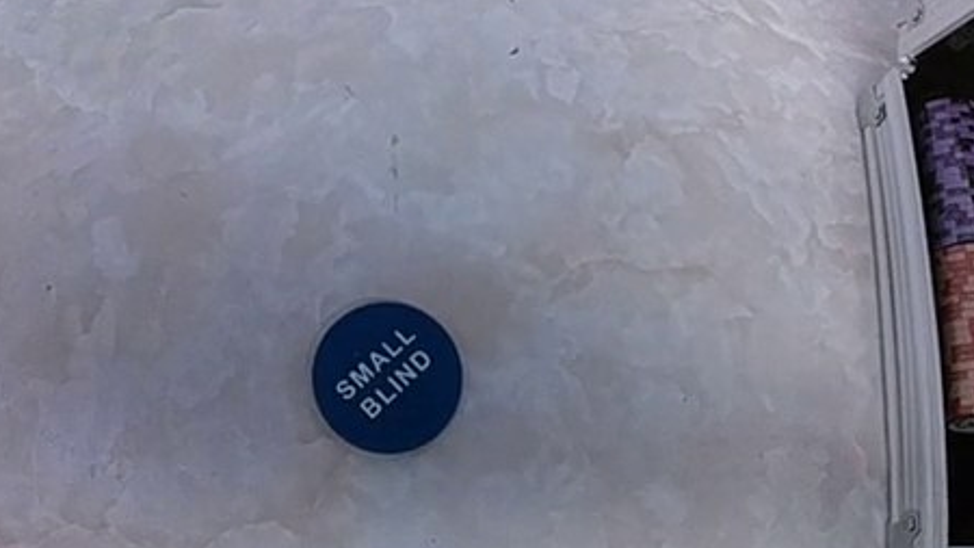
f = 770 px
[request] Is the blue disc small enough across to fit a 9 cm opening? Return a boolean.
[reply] True
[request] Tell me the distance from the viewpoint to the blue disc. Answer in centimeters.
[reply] 23.8
